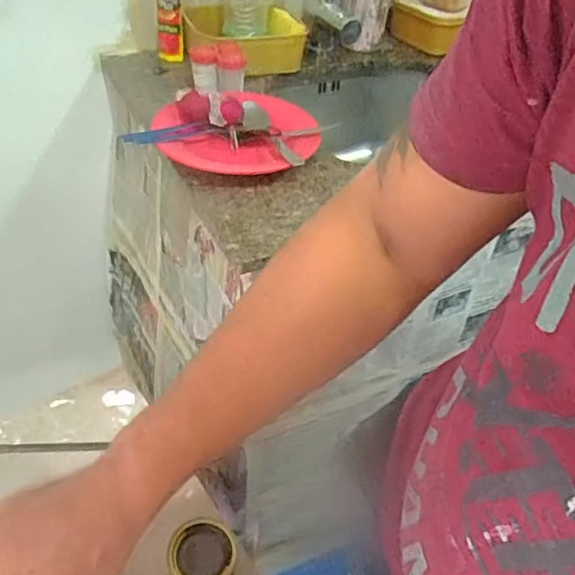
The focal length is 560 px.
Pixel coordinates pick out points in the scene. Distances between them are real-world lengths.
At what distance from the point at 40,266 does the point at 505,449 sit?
113.4 centimetres

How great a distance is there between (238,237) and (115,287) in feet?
2.326

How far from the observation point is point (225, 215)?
0.655m

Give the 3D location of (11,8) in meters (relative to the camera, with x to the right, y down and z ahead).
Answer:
(-0.448, -0.454, 0.890)

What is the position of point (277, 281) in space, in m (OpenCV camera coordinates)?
(-0.007, -0.005, 0.363)

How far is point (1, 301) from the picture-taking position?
121.8 centimetres

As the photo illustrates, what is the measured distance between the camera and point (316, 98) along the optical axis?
1.050m

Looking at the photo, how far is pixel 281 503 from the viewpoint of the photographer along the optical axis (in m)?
1.080

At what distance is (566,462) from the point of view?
248mm

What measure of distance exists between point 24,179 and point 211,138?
0.596 metres

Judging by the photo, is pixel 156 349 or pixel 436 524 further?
pixel 156 349

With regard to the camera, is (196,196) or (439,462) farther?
(196,196)

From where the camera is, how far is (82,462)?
73.8cm

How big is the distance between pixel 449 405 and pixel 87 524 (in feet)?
0.757

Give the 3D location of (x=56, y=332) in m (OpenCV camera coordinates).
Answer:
(-0.542, 0.105, 1.304)

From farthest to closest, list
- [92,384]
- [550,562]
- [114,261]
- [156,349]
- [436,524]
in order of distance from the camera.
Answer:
[114,261], [156,349], [92,384], [436,524], [550,562]

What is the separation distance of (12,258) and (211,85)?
2.126 feet

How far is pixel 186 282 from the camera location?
0.846 m

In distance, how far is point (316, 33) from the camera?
40.86 inches

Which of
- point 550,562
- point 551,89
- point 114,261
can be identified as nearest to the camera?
point 551,89

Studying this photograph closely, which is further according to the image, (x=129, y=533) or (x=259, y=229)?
(x=259, y=229)

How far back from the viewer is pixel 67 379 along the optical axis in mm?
1342

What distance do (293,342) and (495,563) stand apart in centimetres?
16.4
